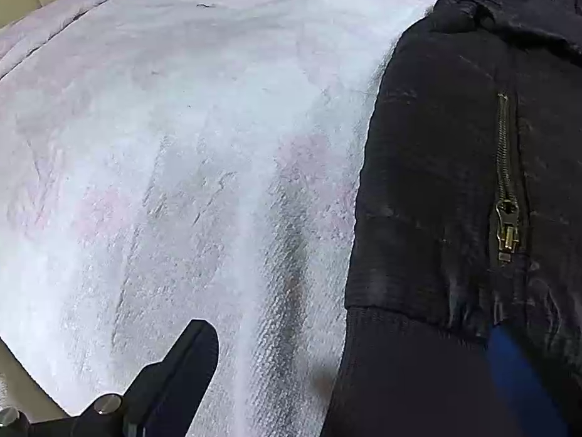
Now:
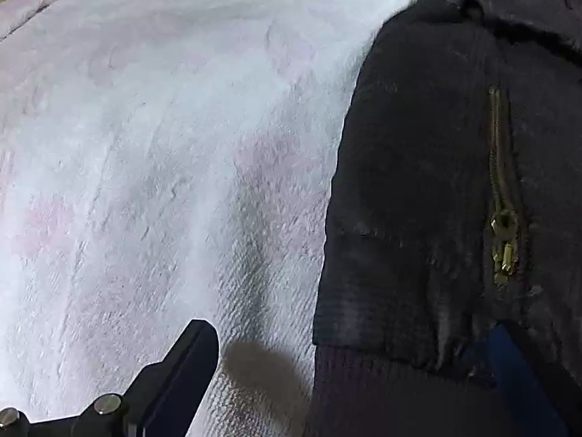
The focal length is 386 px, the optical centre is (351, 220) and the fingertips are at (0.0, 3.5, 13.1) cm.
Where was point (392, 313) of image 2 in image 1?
[410, 280]
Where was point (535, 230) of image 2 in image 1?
[535, 217]
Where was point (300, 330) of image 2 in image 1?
[332, 299]
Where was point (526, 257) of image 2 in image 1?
[527, 240]
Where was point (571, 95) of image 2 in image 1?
[577, 97]
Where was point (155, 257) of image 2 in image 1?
[206, 238]
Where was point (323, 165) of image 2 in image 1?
[351, 161]
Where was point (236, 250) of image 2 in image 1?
[278, 232]
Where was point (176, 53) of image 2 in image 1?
[215, 61]
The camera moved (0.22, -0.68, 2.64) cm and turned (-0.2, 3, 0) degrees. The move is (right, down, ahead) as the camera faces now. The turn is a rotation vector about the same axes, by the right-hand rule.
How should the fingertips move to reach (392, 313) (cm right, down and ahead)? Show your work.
In image 1: (410, 280)
Lens distortion: small
With the camera's turn undone = (410, 280) rotated by (0.2, -3, 0) degrees = (389, 278)
Shift in y = 278 - 313 = -35 px
Pixels from centre = 278 - 220 = 58 px
Depth = (focal length * move down - pixels from centre * move ahead) / shift = (386 * (-0.68) - 58 * 2.64) / (-35) = (-262.48 - 153.12) / (-35) = -415.6 / (-35) = 11.9 cm
Right of the camera = (x - centre x) * depth / focal length = (392 - 351) * 11.9 / 386 = 1.3 cm
Down from the camera = (y - centre y) * depth / focal length = (313 - 220) * 11.9 / 386 = 2.9 cm
Offset = (right, down, depth) - fingertips = (1.3, 2.9, 11.9) - (0.0, 3.5, 13.1) = (1.3, -0.6, -1.2) cm
Between the fingers? yes
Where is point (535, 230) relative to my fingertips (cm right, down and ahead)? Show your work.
In image 1: (535, 217)
Lens distortion: too large to triangulate
Depth by eye ~ 15.3 cm
Right of the camera ~ 7.9 cm
Down from the camera ~ 0.5 cm
Offset = (right, down, depth) - fingertips = (7.9, 0.5, 15.3) - (0.0, 3.5, 13.1) = (7.9, -3.0, 2.2) cm
Between the fingers? no
